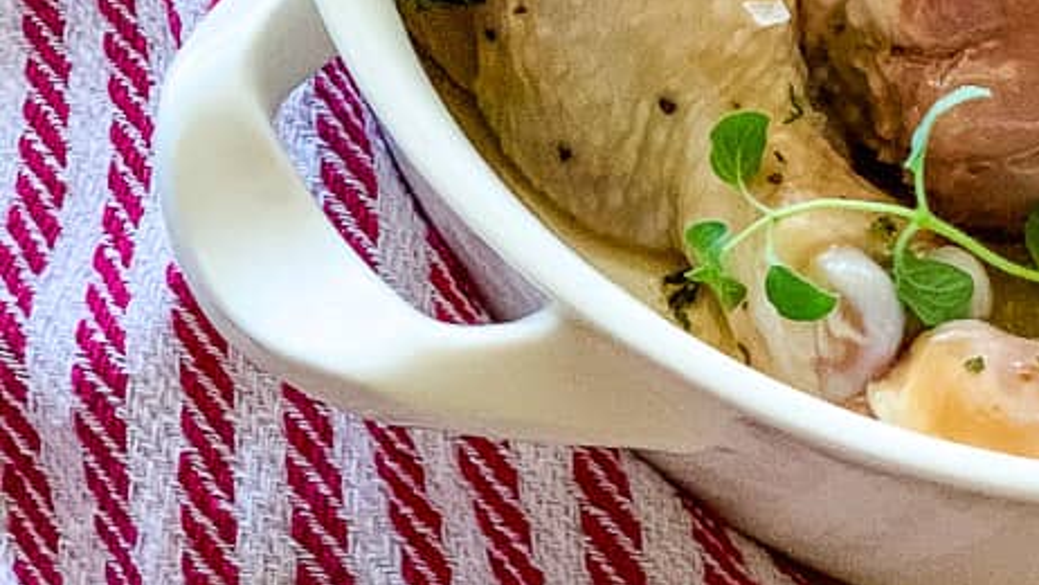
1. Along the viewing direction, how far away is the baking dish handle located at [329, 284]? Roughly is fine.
0.60m
